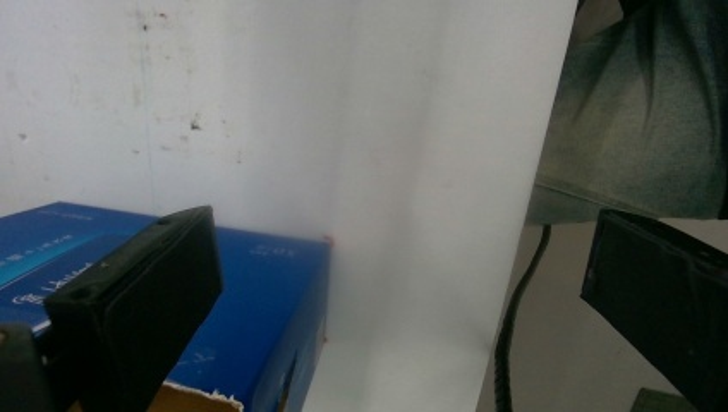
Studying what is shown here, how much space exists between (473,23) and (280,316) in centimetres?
22.0

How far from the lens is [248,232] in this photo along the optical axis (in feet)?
0.99

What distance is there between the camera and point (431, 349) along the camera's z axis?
0.32 m

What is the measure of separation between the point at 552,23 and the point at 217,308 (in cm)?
27.0

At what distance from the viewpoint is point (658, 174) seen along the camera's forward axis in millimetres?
359

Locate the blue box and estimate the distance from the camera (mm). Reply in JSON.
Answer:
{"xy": [256, 290], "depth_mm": 225}

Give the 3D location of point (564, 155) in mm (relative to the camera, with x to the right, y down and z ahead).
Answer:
(199, -51, 371)

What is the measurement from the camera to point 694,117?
0.34 meters

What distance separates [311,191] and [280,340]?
13.1 cm

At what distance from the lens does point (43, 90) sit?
11.53 inches

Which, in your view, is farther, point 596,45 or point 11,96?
point 596,45

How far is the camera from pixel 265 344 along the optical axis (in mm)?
181

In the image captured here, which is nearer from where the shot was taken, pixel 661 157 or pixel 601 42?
pixel 661 157

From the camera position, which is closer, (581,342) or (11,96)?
(11,96)

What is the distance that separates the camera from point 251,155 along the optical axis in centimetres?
28.9

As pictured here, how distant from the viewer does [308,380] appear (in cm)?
27.0

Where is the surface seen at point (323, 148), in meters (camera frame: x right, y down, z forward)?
(-0.031, -0.043, 0.281)

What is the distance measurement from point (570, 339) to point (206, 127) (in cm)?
108.6
